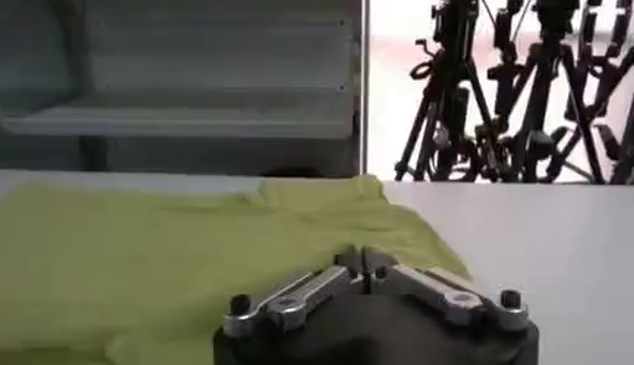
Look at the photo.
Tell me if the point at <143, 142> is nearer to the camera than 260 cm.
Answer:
Yes
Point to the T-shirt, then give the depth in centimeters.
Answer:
<138, 273>, 35.1 cm
